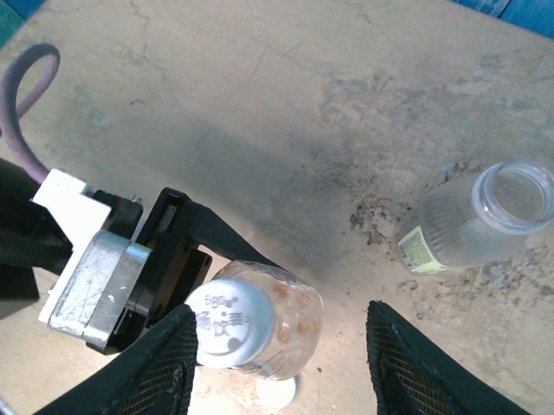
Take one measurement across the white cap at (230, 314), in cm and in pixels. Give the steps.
Physical size ≈ 3.1 cm
Edges: (223, 279), (241, 364)
Size in the image = √((241 - 223)² + (364 - 279)²) = 87 px
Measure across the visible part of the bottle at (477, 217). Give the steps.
Physical size ≈ 5.5 cm
Edges: (463, 177), (493, 259)
Size in the image = √((493 - 463)² + (259 - 177)²) = 87 px
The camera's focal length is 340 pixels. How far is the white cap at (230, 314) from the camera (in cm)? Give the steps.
Depth = focal length × physical size / size in the image = 340 × 3.1 / 87 = 12.1 cm
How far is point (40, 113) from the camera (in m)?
0.475
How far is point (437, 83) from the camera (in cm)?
41.1
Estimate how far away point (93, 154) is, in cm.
44.5
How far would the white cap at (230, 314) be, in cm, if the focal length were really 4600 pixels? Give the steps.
Depth = focal length × physical size / size in the image = 4600 × 3.1 / 87 = 163.9 cm
